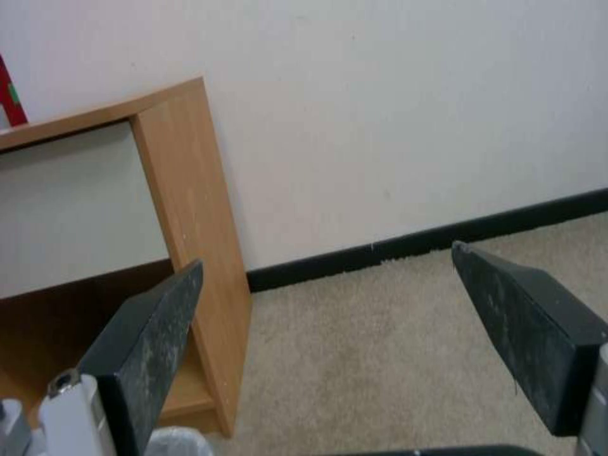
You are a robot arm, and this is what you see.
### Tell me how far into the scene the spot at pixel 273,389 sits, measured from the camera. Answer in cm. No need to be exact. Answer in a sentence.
The spot at pixel 273,389 is at a depth of 62 cm.

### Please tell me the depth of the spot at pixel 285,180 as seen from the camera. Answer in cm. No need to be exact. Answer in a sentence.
The spot at pixel 285,180 has a depth from the camera of 78 cm.

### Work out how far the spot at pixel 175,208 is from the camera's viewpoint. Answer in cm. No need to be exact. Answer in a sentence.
The spot at pixel 175,208 is at a depth of 45 cm.

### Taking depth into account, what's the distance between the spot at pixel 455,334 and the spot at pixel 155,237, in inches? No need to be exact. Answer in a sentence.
The distance separating the spot at pixel 455,334 and the spot at pixel 155,237 is roughly 23 in.

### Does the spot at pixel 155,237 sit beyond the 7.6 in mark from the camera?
yes

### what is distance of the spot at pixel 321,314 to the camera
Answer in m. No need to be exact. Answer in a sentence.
In this image, the depth of the spot at pixel 321,314 is roughly 0.77 m.

